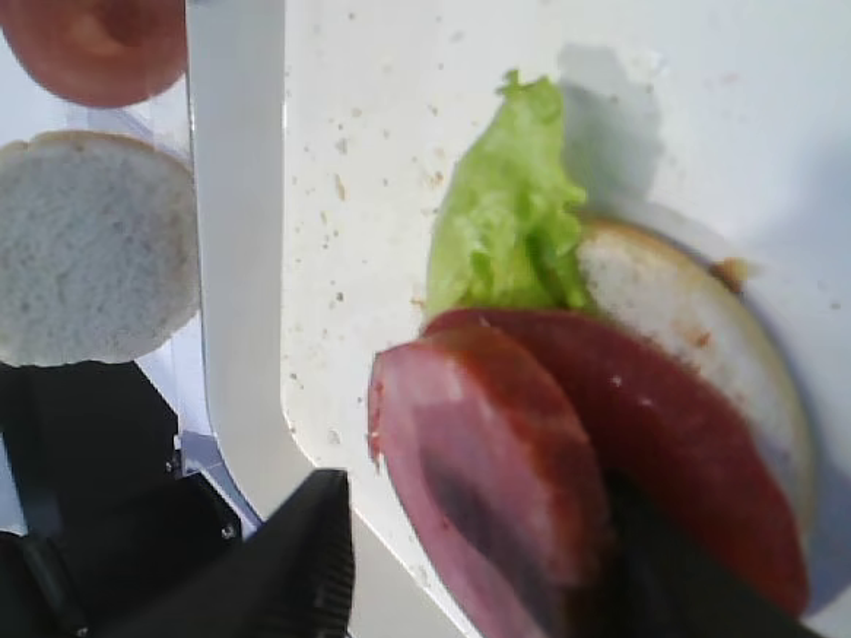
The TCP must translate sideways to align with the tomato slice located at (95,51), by 0.102 m left.
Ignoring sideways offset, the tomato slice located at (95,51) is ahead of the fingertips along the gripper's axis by 0.114 m.
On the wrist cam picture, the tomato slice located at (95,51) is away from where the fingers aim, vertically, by 0.072 m up.
